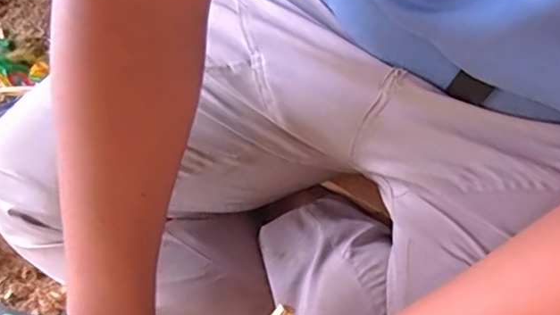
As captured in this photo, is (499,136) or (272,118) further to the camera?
(272,118)

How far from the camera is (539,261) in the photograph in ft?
0.95

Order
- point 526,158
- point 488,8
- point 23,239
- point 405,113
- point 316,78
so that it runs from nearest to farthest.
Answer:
point 488,8
point 526,158
point 405,113
point 316,78
point 23,239

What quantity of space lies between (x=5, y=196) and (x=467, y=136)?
378 mm

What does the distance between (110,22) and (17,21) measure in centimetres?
73.0

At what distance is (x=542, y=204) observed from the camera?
34.9 cm

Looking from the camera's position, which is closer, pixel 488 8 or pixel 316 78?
pixel 488 8

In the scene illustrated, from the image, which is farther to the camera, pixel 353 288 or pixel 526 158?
pixel 353 288

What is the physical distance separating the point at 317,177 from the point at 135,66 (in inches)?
8.70

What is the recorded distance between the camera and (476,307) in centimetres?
29.6

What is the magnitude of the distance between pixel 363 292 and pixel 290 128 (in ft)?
0.46

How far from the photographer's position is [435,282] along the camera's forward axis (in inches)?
14.12

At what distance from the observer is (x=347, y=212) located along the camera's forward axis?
1.659 feet

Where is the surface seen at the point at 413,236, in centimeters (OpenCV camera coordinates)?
(9.2, 5.5, 38.5)

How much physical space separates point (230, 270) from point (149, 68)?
21.1 centimetres

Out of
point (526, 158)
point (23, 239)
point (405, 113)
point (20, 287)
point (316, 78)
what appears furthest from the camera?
point (20, 287)

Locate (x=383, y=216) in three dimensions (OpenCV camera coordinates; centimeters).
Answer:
(9.2, 5.3, 49.8)

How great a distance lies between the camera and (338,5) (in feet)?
1.39

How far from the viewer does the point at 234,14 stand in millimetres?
466

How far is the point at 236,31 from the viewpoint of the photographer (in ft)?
1.52

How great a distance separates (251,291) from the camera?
0.48 m

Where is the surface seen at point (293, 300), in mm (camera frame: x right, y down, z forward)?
(11, 118, 454)

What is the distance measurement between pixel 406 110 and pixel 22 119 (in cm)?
34.8
